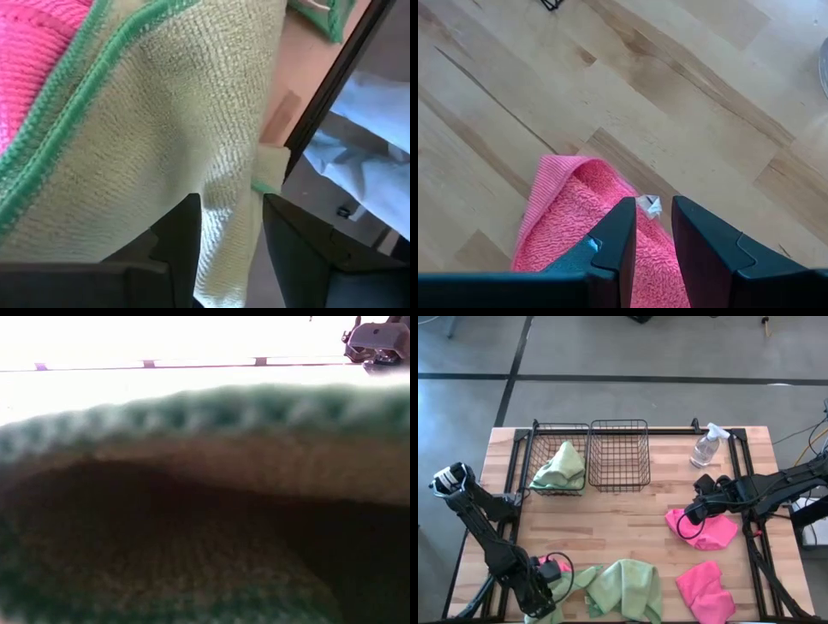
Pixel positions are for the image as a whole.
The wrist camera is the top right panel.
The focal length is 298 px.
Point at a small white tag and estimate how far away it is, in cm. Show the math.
Position in the image: (650, 204)
Edge pixels: (646, 194), (653, 217)
Apparent size = sqrt((653 - 646)^2 + (217 - 194)^2) = 24 px
True size: about 1.9 cm
Depth = focal length * true size / apparent size = 298 * 1.9 / 24 = 23.6 cm
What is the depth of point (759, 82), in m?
0.26
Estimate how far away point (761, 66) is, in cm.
26.5
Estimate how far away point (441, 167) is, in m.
0.26
